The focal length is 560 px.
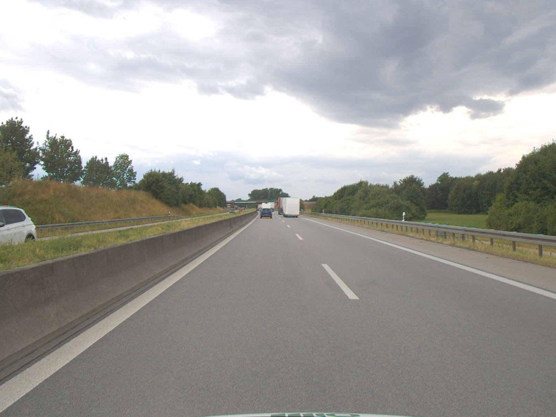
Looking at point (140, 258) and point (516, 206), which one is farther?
point (516, 206)

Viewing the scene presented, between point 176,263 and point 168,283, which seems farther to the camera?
point 176,263

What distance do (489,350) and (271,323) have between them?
9.10 feet

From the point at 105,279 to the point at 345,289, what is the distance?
4.37 m

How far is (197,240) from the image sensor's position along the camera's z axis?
1992 cm

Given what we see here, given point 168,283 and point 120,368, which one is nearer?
point 120,368

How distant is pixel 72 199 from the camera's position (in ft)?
217

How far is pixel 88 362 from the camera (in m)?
5.56

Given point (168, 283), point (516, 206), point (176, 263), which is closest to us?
point (168, 283)

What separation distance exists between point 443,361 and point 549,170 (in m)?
79.4

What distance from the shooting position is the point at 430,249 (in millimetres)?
21027

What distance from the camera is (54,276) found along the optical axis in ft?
23.4

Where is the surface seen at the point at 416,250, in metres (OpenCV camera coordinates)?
(5.01, 1.45, 20.29)

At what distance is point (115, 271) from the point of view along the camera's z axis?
977 centimetres

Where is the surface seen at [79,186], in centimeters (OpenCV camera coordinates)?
(-2750, -293, 7813)

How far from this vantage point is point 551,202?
223 ft

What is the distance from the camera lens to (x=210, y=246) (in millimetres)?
22046

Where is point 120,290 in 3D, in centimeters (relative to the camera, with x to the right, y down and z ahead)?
(-263, 130, 939)

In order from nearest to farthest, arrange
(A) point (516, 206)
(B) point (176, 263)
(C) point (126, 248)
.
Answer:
1. (C) point (126, 248)
2. (B) point (176, 263)
3. (A) point (516, 206)

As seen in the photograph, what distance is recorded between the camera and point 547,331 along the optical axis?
7.09m

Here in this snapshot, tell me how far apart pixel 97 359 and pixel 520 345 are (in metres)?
4.61

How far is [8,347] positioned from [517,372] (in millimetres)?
4898

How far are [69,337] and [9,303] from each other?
1.01 meters
